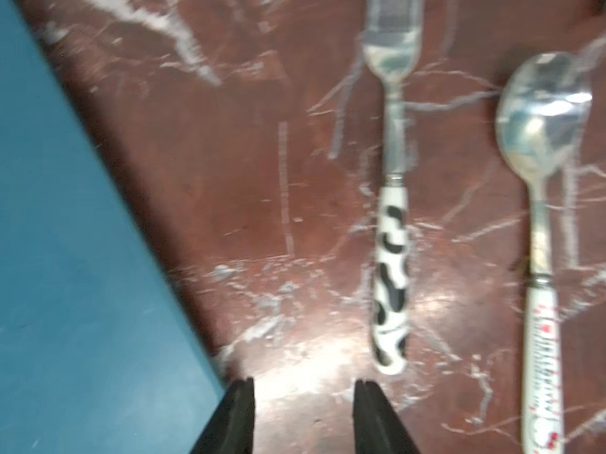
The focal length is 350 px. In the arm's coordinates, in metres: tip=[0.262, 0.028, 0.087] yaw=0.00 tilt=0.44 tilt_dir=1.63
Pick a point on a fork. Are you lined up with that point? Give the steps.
Fork: pixel (395, 7)
Spot straight below the gripper: (308, 306)
Error right in the picture ≈ 0.038 m
Error up in the picture ≈ 0.130 m
Picture right, in the arm's axes = (cos(yaw), sin(yaw)) = (cos(0.00), sin(0.00)) = (1.000, 0.000)
Picture up, in the arm's axes = (-sin(yaw), cos(yaw)) = (0.000, 1.000)
Move = error right × picture right + error up × picture up = 0.038 × (1.000, 0.000) + 0.130 × (0.000, 1.000) = (0.038, 0.130) m
Goal = tip + move = (0.262, 0.028) + (0.038, 0.130) = (0.300, 0.158) m
Length of the move = √(0.038² + 0.130²) = 0.135 m
Lined up (within 0.02 m)? 0.135 ≥ 0.02, so no
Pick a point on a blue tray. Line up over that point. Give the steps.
Blue tray: pixel (16, 385)
Spot straight below the gripper: (308, 306)
Error right in the picture ≈ -0.142 m
Error up in the picture ≈ -0.037 m
Picture right, in the arm's axes = (cos(yaw), sin(yaw)) = (cos(0.00), sin(0.00)) = (1.000, 0.000)
Picture up, in the arm's axes = (-sin(yaw), cos(yaw)) = (0.000, 1.000)
Move = error right × picture right + error up × picture up = -0.142 × (1.000, 0.000) + (-0.037) × (0.000, 1.000) = (-0.142, -0.037) m
Goal = tip + move = (0.262, 0.028) + (-0.142, -0.037) = (0.120, -0.009) m
Length of the move = √((-0.142)² + (-0.037)²) = 0.147 m
Lined up before moving (within 0.02 m)? 0.147 ≥ 0.02, so no
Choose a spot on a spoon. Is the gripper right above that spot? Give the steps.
Spoon: pixel (544, 105)
Spot straight below the gripper: (308, 306)
Error right in the picture ≈ 0.097 m
Error up in the picture ≈ 0.086 m
Picture right, in the arm's axes = (cos(yaw), sin(yaw)) = (cos(0.00), sin(0.00)) = (1.000, 0.000)
Picture up, in the arm's axes = (-sin(yaw), cos(yaw)) = (0.000, 1.000)
Move = error right × picture right + error up × picture up = 0.097 × (1.000, 0.000) + 0.086 × (0.000, 1.000) = (0.097, 0.086) m
Goal = tip + move = (0.262, 0.028) + (0.097, 0.086) = (0.359, 0.114) m
Length of the move = √(0.097² + 0.086²) = 0.130 m
Lined up (within 0.02 m)? 0.130 ≥ 0.02, so no
